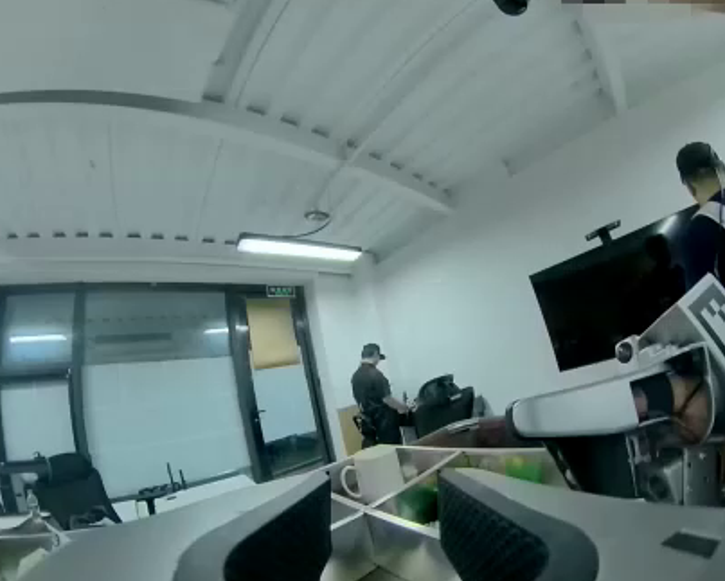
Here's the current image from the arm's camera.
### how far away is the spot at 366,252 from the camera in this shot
Roughly 152.6 in from the viewpoint.

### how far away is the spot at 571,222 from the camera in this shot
Roughly 81.4 in from the viewpoint.

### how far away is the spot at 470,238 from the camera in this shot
Roughly 112.7 in from the viewpoint.

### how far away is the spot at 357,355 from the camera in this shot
Roughly 136.0 in from the viewpoint.

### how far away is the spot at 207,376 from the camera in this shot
Roughly 102.9 in from the viewpoint.

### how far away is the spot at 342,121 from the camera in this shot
Roughly 73.2 in from the viewpoint.

